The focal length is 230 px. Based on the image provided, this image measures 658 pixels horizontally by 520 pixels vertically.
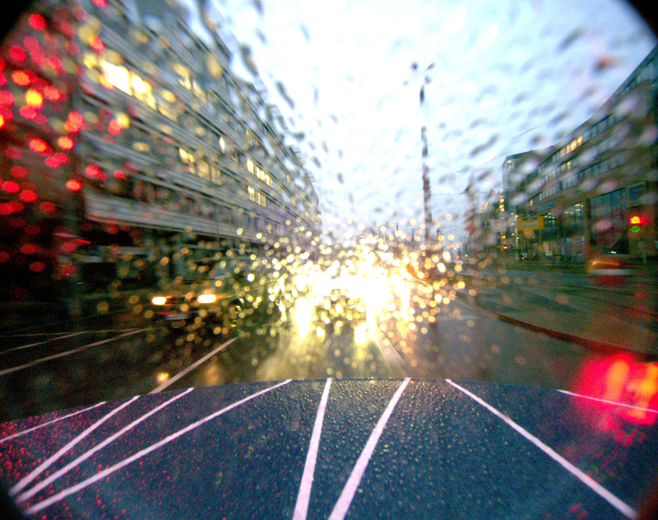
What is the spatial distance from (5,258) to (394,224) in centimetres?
4459

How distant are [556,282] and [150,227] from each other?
24.5 metres

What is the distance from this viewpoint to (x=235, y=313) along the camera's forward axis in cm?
589

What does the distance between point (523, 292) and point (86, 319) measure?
18719 millimetres

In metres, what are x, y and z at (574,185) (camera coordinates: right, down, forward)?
(44.48, -13.94, 42.12)

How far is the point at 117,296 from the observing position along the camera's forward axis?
48.3ft

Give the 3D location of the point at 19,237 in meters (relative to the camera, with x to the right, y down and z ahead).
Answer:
(-17.73, -1.43, 13.20)

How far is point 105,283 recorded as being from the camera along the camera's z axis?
14.3m

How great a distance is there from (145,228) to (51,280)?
16.5ft

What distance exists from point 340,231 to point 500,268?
99.6 feet

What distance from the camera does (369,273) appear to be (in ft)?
75.1

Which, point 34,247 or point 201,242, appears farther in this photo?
point 201,242

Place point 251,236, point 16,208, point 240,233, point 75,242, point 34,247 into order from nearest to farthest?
point 75,242 → point 16,208 → point 34,247 → point 240,233 → point 251,236

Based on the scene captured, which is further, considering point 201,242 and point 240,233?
point 240,233

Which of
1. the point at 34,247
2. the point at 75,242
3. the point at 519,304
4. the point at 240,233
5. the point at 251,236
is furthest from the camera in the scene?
the point at 251,236

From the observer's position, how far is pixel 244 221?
24591mm

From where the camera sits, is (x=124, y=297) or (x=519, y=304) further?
(x=124, y=297)

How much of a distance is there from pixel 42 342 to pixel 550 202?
7164 cm

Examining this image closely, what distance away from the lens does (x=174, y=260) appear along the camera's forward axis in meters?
16.9

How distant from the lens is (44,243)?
1254 centimetres

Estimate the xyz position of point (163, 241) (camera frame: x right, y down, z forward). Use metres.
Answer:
(-12.13, -1.53, 16.83)

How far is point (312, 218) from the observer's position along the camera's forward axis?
197 feet

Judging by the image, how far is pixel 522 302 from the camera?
7957 mm
